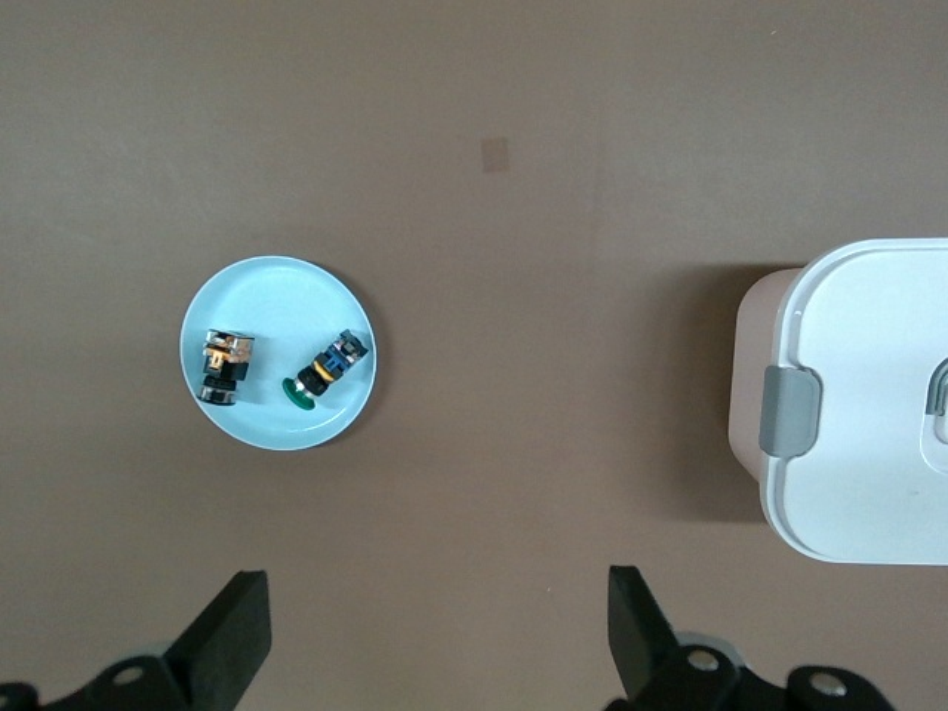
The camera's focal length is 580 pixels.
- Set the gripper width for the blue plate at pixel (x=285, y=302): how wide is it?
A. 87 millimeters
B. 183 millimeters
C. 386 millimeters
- B.
